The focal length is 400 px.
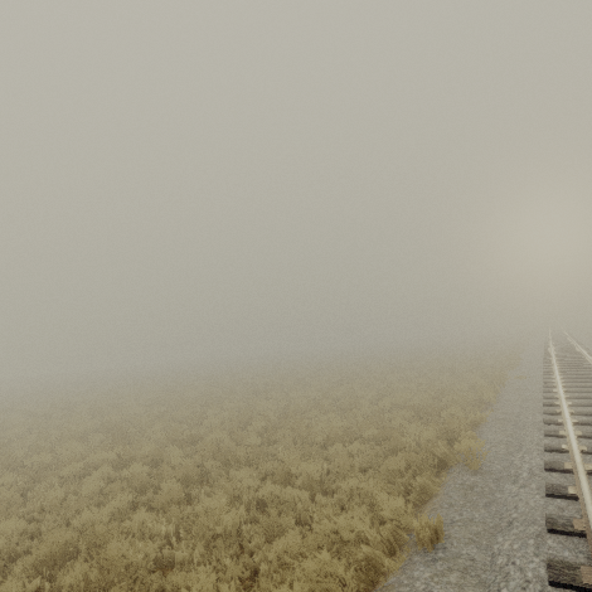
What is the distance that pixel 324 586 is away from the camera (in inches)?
166

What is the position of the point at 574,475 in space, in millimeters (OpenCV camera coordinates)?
(4294, 2805, 5907)

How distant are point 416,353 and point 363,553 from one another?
111ft

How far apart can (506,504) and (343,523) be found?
241 cm

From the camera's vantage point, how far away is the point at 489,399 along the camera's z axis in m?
12.9

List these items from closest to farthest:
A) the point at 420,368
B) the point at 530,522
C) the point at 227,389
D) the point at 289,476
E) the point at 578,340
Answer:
the point at 530,522 < the point at 289,476 < the point at 227,389 < the point at 420,368 < the point at 578,340

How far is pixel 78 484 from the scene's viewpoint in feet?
30.3

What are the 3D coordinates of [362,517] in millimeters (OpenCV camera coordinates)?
(959, 3238, 5552)

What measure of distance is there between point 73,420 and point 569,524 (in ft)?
58.3

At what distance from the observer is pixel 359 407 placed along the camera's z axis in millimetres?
14143

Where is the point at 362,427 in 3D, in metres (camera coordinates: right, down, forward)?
(1.89, 3.84, 11.15)

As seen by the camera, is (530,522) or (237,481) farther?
(237,481)

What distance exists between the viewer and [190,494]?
8.15 meters

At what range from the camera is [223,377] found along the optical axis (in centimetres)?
3103

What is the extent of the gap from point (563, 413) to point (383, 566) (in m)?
7.45

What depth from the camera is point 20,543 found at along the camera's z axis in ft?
19.7

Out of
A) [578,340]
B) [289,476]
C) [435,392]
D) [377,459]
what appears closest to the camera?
[289,476]

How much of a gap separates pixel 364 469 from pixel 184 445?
509cm

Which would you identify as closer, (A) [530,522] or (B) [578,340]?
(A) [530,522]

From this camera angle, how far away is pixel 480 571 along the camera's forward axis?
4128 mm

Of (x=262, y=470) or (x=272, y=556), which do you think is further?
(x=262, y=470)

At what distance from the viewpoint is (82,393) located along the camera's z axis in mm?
28640
